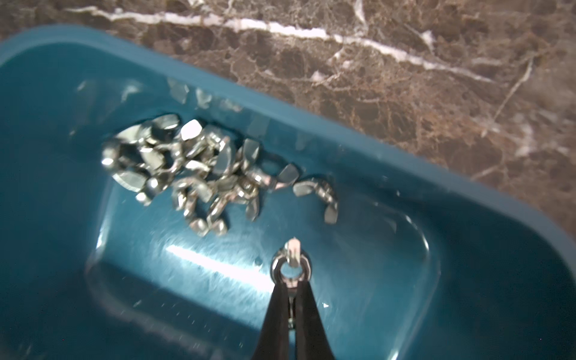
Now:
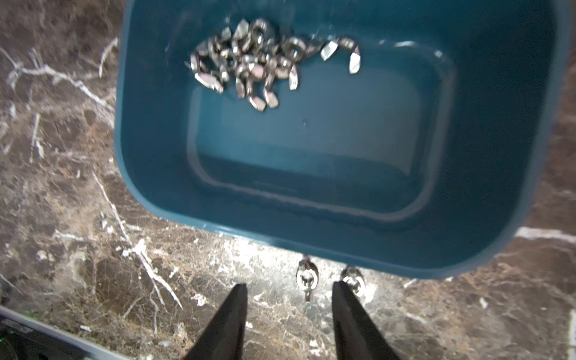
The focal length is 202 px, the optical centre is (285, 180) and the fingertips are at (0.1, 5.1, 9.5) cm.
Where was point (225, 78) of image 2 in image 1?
[155, 188]
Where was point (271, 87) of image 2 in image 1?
[219, 213]
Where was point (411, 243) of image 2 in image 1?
out of view
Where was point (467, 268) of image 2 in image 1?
out of view
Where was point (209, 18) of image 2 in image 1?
[142, 100]
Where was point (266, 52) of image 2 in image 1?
[220, 167]
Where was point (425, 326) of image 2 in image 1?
out of view
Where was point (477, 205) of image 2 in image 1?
out of view
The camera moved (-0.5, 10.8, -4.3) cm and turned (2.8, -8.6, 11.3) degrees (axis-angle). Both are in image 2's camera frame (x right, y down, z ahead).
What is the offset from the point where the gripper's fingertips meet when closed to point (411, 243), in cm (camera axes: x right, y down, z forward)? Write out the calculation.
Same point in image 1: out of view, so can't triangulate
Depth ~ 13.8 cm
Right of the camera ~ 8.6 cm
Down from the camera ~ 4.0 cm
From the fingertips = (right, down, depth) - fingertips = (8.6, 4.0, 13.8) - (0.1, 5.1, 9.5) = (8.5, -1.1, 4.3) cm
Between the fingers? no
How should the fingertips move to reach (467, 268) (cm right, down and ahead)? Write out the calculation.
Same point in image 1: out of view, so can't triangulate
Depth ~ 10.3 cm
Right of the camera ~ 9.3 cm
Down from the camera ~ 4.2 cm
From the fingertips = (right, down, depth) - fingertips = (9.3, 4.2, 10.3) - (0.1, 5.1, 9.5) = (9.2, -0.9, 0.8) cm
Between the fingers? no
